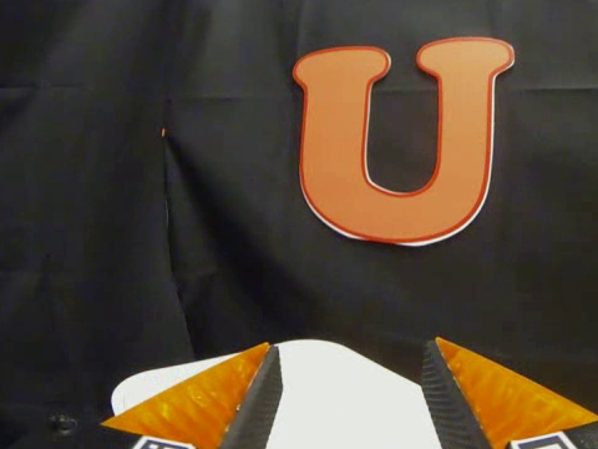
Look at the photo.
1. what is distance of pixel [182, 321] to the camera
28.5 inches
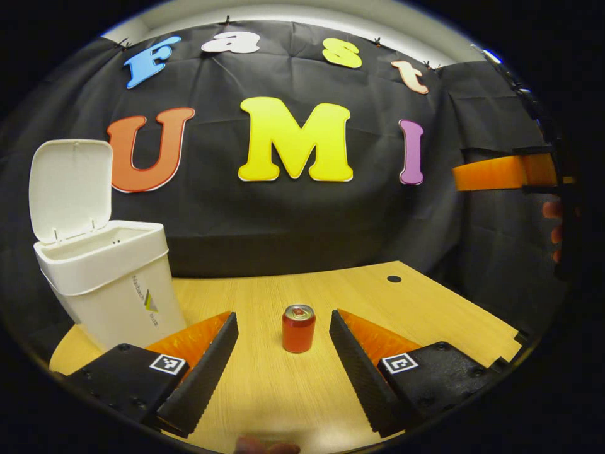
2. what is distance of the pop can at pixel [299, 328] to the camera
11.5 inches
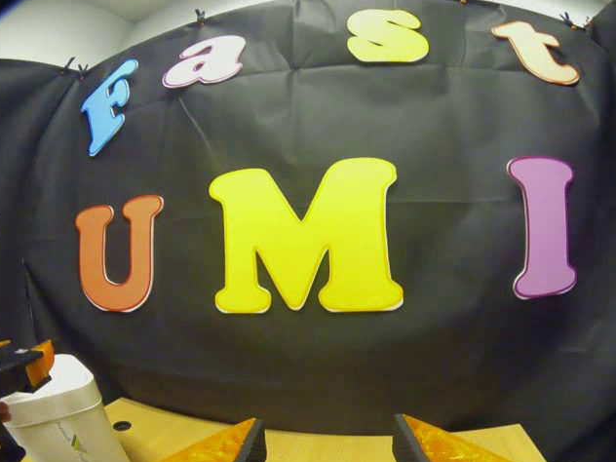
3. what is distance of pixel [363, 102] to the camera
23.8 inches
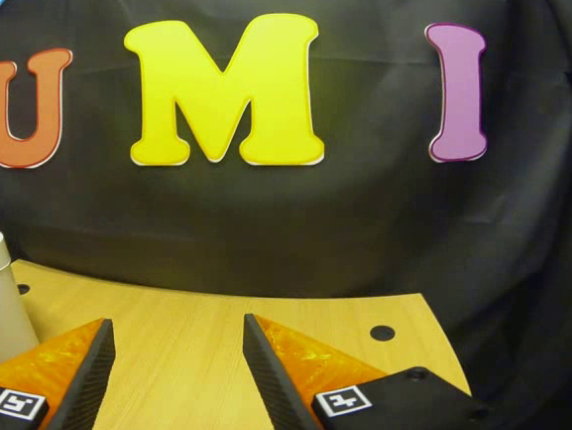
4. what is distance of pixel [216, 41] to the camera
18.8 inches
